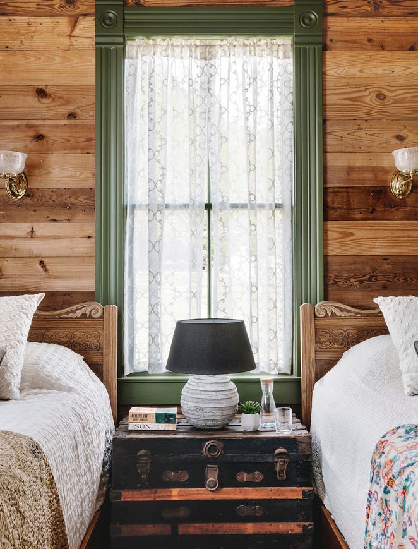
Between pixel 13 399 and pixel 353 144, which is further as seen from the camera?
pixel 353 144

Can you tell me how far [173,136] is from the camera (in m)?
2.73

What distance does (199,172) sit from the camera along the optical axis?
107 inches

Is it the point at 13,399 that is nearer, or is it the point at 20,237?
the point at 13,399

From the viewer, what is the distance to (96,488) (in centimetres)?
213

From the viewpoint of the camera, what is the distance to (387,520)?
1.43 metres

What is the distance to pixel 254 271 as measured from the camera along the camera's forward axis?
8.84ft

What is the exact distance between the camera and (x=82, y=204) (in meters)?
2.73

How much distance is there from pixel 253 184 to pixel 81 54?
1.07 metres

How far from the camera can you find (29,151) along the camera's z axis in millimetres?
2719

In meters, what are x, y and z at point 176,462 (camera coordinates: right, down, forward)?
(-0.13, 0.74, 2.18)

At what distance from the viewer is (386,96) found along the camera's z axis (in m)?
2.74

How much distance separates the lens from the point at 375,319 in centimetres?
266

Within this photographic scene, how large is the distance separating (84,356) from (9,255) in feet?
2.06

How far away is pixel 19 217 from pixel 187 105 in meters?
1.00

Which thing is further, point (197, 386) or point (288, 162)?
point (288, 162)

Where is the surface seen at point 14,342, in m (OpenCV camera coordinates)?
(-0.78, 0.27, 2.19)

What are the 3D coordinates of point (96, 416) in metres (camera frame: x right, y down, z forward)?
(-0.45, 0.57, 2.22)

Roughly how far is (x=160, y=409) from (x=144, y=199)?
1.05 meters

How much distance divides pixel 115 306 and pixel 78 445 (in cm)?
85

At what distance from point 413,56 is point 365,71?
25 centimetres
